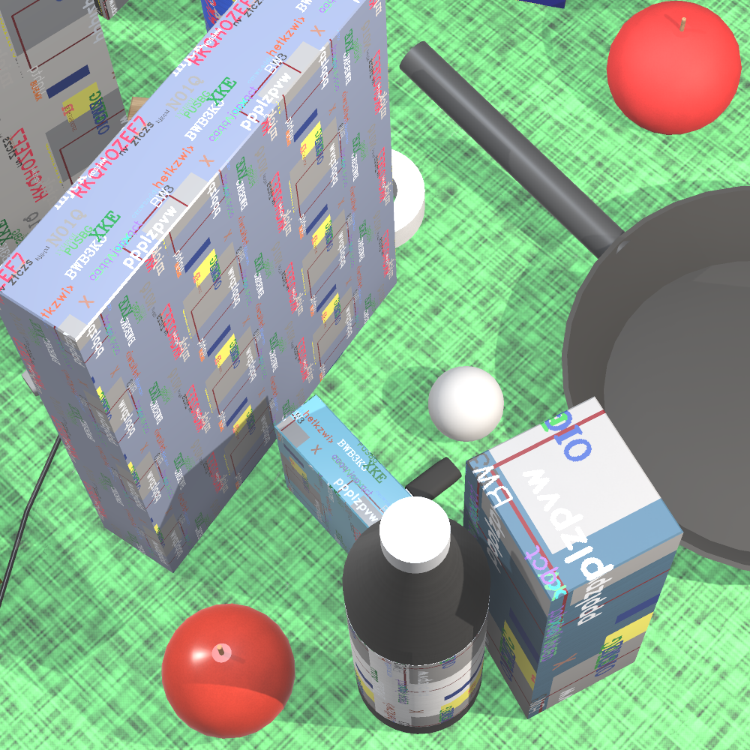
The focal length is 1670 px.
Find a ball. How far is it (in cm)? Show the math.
Position in the image: (466, 403)
Edges: (428, 403), (503, 403)
Apparent span = 503 − 428 = 75 px
Actual span ≈ 4.2 cm
Distance = focal length × actual span ÷ apparent span = 1670 × 4.2 ÷ 75 = 93.5 cm
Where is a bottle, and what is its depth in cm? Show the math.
Position in the image: (417, 616)
Edges: (346, 615), (487, 615)
Apparent span = 487 − 346 = 141 px
Actual span ≈ 6.4 cm
Distance = focal length × actual span ÷ apparent span = 1670 × 6.4 ÷ 141 = 75.8 cm
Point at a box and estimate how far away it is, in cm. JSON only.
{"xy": [334, 472], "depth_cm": 85.6}
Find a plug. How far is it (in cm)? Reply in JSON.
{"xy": [434, 480], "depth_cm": 93.4}
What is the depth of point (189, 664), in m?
0.839
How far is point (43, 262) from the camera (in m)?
0.688
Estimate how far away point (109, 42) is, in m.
1.087
